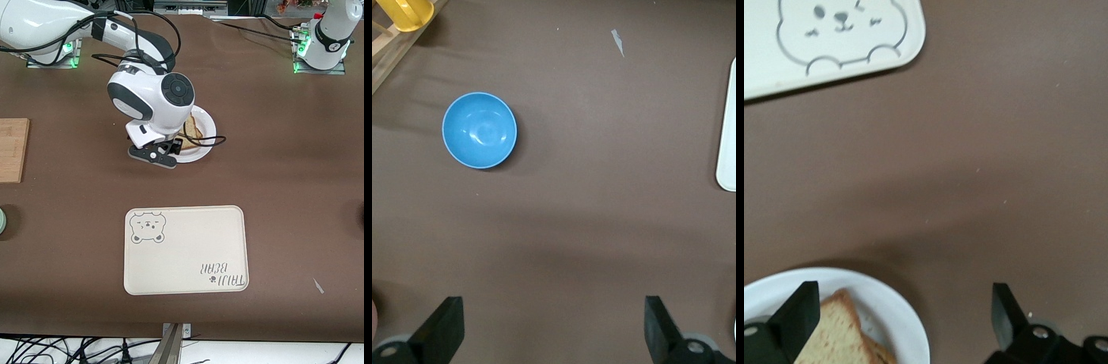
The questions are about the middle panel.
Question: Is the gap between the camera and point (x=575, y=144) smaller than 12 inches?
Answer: no

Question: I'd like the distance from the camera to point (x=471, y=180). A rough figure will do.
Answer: roughly 24 inches

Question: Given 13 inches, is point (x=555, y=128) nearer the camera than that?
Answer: no

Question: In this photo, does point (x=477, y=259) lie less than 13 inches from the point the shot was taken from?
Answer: no

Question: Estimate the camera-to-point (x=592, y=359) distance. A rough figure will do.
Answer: roughly 25 inches

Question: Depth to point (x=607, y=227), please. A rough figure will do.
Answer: roughly 24 inches

